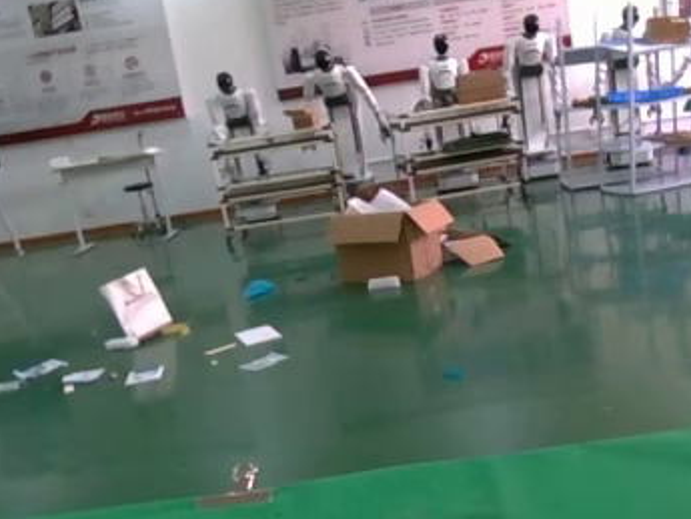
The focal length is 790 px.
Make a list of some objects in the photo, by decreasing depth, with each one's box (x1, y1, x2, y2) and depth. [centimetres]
white humanoid robot: [505, 14, 557, 154]; 675.3 cm
white humanoid robot: [302, 48, 391, 178]; 650.4 cm
white standing desk: [50, 148, 178, 256]; 644.8 cm
white humanoid robot: [206, 72, 268, 184]; 638.5 cm
small cardboard scrap: [445, 236, 505, 267]; 485.2 cm
open brown cardboard box: [328, 200, 455, 287]; 436.4 cm
small cardboard scrap: [100, 269, 172, 341]; 410.2 cm
small cardboard scrap: [234, 325, 282, 347]; 407.9 cm

